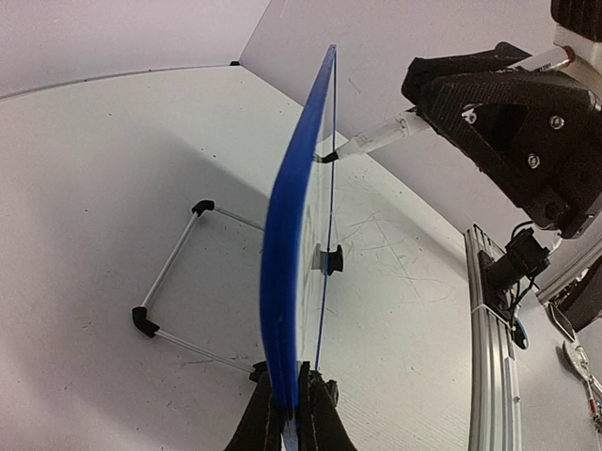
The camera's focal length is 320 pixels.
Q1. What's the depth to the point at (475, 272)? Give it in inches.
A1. 22.5in

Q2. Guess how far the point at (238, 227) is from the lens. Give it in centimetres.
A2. 34.9cm

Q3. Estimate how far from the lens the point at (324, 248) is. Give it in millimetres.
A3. 399mm

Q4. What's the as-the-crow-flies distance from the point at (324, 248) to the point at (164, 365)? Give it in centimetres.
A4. 24.5cm

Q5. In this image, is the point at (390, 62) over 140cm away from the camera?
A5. no

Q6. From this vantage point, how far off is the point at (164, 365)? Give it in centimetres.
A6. 20.5cm

